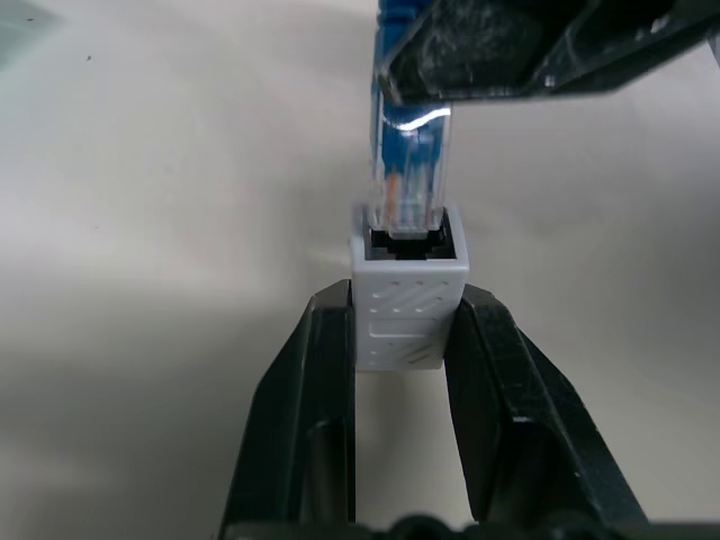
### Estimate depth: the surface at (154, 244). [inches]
4.7 inches

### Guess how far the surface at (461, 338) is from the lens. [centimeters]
8.0 centimeters

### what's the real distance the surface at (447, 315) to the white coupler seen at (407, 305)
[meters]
0.008 meters

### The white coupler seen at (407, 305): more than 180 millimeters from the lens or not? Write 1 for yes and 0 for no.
0

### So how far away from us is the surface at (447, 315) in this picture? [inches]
3.3 inches

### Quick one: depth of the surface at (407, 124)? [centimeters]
6.7 centimeters

